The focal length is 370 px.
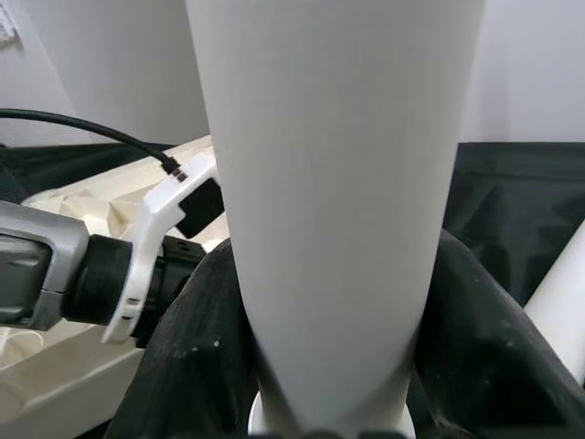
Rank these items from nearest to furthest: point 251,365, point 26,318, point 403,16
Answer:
point 403,16 < point 251,365 < point 26,318

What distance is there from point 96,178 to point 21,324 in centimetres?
35.4

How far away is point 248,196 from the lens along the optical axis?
0.055m

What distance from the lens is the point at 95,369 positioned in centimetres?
23.8

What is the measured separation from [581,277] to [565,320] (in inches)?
2.50

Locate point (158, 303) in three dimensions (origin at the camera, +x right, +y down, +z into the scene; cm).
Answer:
(-7.7, 5.1, 21.4)

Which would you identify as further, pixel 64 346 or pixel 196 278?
pixel 64 346

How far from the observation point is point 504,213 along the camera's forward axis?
40.6 centimetres

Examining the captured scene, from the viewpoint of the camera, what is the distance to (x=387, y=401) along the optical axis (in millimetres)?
70

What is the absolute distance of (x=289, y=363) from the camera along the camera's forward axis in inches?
2.49

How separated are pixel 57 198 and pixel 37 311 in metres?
0.316

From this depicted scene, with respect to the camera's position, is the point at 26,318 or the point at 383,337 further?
the point at 26,318

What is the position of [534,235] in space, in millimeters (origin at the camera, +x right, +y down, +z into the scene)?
(245, 21, 372)

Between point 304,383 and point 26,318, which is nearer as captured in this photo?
point 304,383

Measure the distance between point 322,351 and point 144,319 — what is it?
0.608 ft

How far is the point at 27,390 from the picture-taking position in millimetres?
229

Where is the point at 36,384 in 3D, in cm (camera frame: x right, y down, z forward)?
(-16.0, 10.6, 23.1)

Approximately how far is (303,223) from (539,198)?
0.454m

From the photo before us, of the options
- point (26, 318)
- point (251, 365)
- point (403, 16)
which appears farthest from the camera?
point (26, 318)

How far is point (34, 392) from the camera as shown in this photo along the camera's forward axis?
0.230 m

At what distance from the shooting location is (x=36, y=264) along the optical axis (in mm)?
194

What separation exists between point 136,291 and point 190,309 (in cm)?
16.4

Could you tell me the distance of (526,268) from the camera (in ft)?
1.057
